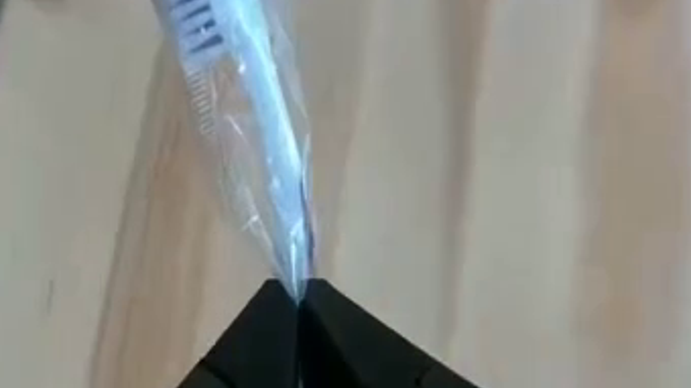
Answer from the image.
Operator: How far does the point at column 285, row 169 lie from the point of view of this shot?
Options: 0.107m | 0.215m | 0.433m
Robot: 0.107m
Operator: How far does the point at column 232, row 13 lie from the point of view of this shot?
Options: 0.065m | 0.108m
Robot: 0.108m
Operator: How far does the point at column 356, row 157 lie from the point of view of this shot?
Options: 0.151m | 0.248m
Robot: 0.248m
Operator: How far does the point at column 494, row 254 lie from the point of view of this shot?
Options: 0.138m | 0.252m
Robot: 0.252m
